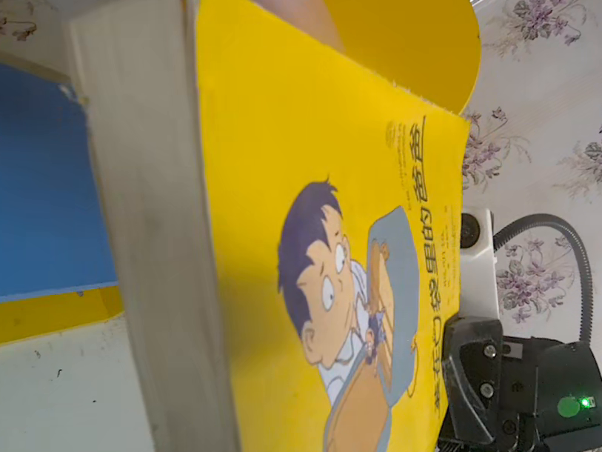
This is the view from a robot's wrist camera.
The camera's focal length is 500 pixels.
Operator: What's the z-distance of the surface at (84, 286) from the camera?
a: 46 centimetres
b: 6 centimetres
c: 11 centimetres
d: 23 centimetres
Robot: a
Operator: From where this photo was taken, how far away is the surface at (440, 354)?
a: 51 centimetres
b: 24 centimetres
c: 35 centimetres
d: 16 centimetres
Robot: b
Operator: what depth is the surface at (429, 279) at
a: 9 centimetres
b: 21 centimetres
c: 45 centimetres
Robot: b
